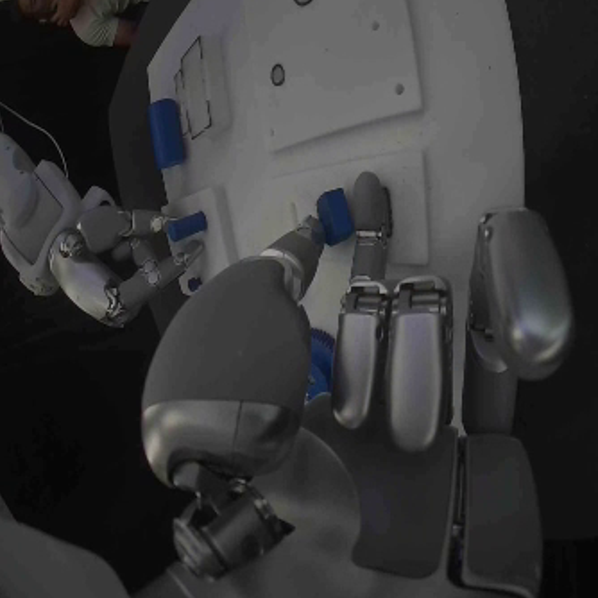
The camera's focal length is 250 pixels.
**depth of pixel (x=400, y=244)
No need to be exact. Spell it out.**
One hundred twenty-one millimetres

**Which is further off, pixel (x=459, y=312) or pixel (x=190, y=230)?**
Pixel (x=190, y=230)

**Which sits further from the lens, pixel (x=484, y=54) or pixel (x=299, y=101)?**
Pixel (x=299, y=101)

